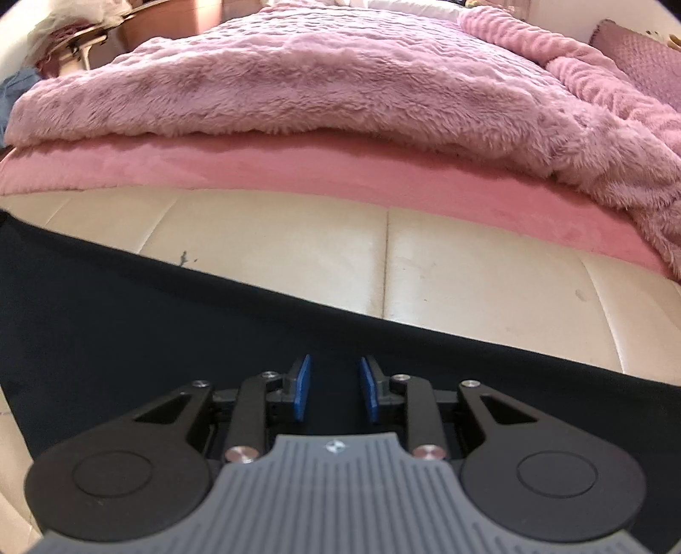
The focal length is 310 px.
the pink blanket @ (298, 166) range from camera:
29.1 cm.
estimated depth of the cream cushion @ (490, 281):
21.5 cm.
distance the cream cushion @ (490, 281) to the pink blanket @ (298, 166):
20.0 cm.
the pants @ (149, 333) depth (from camera):
18.0 cm.
the surface at (243, 408)–the pants @ (149, 333) distance:
14.0 cm.
